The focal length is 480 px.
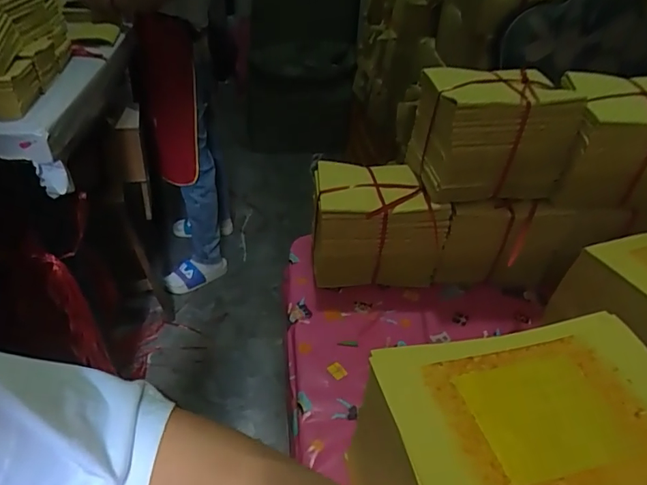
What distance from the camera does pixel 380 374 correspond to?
383mm

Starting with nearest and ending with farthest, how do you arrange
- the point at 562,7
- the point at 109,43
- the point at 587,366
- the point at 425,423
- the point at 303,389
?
1. the point at 425,423
2. the point at 587,366
3. the point at 303,389
4. the point at 562,7
5. the point at 109,43

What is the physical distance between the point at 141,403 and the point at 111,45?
1.213 meters

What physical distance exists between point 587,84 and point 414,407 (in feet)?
1.435

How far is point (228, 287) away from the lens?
1673 millimetres

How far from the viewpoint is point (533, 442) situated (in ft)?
1.126

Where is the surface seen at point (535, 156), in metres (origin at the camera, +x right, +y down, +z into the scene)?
(0.250, -0.102, 0.579)

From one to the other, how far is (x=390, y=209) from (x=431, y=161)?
0.083 metres

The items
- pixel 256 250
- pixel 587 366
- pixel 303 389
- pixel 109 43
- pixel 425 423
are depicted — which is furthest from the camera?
pixel 256 250

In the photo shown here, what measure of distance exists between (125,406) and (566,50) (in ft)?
4.005

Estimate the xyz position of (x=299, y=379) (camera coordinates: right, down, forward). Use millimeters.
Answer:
(-28, 158, 557)

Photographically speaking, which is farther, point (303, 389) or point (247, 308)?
point (247, 308)

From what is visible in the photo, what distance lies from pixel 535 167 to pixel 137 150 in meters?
1.152

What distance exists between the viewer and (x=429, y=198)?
23.92 inches

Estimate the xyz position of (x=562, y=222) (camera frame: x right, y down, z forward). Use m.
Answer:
(0.312, -0.026, 0.642)

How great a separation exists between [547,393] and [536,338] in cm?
5.6

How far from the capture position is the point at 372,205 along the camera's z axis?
0.581m

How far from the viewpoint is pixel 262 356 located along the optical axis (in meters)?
1.403

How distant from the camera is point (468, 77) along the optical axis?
0.567 m

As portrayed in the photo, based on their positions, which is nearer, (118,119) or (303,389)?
(303,389)

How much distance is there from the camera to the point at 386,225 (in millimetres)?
591

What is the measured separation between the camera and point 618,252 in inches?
20.78

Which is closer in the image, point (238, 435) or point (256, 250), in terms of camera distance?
point (238, 435)
